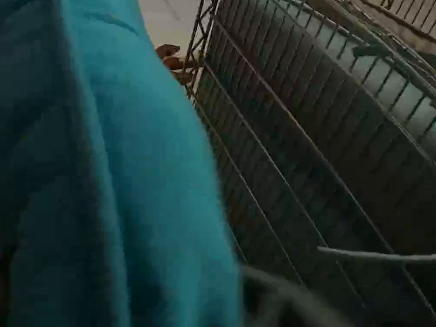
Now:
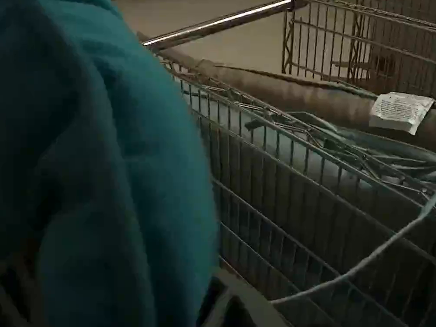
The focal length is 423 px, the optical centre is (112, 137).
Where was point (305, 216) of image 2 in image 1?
[378, 173]
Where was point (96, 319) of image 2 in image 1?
moved
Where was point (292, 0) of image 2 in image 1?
out of view
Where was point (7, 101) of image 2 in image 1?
moved
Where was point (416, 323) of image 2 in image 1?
out of view
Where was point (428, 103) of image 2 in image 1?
out of view
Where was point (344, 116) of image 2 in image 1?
out of view
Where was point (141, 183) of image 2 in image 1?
moved
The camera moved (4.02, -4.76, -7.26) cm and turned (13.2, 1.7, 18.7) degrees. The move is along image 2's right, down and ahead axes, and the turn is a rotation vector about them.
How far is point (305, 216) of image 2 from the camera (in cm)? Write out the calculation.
Match in image 1: (378, 173)
Lens distortion: too large to triangulate
Depth by eye ~ 45.1 cm
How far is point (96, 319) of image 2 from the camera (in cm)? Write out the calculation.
Match in image 1: it moved, so can't triangulate
Depth by eye ~ 8.3 cm
